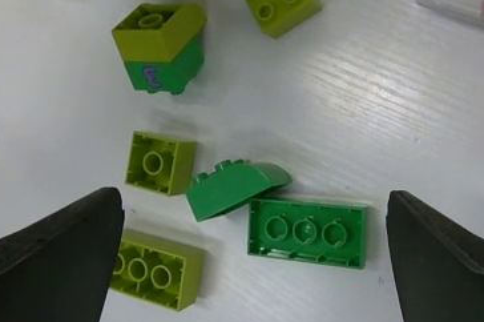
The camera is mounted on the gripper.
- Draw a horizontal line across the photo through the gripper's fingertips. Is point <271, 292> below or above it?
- below
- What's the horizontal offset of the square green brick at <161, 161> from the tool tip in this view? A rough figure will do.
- left by 6 centimetres
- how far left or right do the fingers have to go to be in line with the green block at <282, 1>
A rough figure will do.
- right by 1 centimetre
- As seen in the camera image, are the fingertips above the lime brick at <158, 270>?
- yes
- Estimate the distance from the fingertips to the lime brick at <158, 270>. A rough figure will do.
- roughly 17 centimetres
